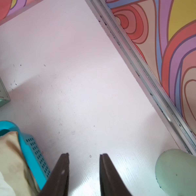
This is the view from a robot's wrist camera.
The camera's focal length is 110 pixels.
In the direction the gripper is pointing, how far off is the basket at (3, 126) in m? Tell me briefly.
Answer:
0.095 m along the approach axis.
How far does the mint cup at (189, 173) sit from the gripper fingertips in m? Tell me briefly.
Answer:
0.231 m away.
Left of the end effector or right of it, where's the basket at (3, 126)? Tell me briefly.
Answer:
Left, no doubt.
